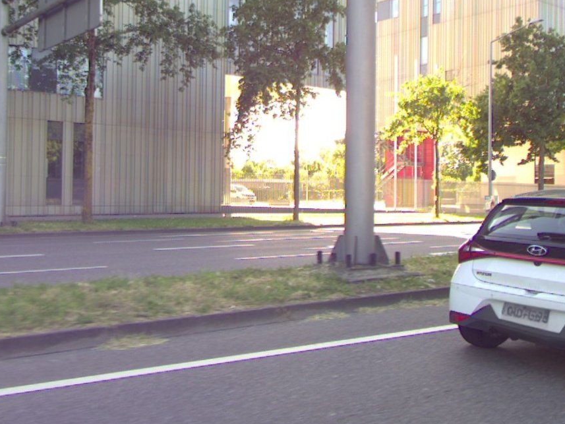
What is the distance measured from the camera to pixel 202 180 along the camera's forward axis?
33.8m

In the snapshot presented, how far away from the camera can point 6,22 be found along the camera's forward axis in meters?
18.8

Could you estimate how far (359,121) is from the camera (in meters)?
8.91

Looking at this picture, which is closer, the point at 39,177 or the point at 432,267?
the point at 432,267

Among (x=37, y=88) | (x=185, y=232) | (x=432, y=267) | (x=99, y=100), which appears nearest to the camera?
(x=432, y=267)

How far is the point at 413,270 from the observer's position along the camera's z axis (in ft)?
17.5

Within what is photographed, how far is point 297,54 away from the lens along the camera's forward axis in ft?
90.8

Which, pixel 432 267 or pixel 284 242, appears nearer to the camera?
pixel 432 267

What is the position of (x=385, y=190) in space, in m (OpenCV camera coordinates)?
(6.40, -1.36, 43.89)

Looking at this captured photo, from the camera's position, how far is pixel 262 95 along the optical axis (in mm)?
29270

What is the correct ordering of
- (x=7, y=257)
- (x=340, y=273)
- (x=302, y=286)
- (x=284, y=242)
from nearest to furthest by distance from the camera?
(x=302, y=286) → (x=340, y=273) → (x=7, y=257) → (x=284, y=242)

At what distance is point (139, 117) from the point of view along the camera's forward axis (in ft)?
102

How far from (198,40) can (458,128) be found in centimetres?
1681

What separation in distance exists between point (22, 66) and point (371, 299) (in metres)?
23.7

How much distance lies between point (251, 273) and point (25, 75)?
22585 millimetres

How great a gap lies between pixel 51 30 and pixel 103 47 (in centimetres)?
779

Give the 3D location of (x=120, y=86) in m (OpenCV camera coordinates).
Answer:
(-7.74, -5.76, 30.13)

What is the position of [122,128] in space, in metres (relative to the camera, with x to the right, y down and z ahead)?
(-7.64, -3.83, 30.35)

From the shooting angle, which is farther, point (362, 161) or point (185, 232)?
point (185, 232)

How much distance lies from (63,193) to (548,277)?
26342mm

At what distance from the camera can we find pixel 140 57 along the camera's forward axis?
25.5 metres

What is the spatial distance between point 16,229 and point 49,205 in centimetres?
947

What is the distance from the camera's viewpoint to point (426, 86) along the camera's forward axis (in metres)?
34.4
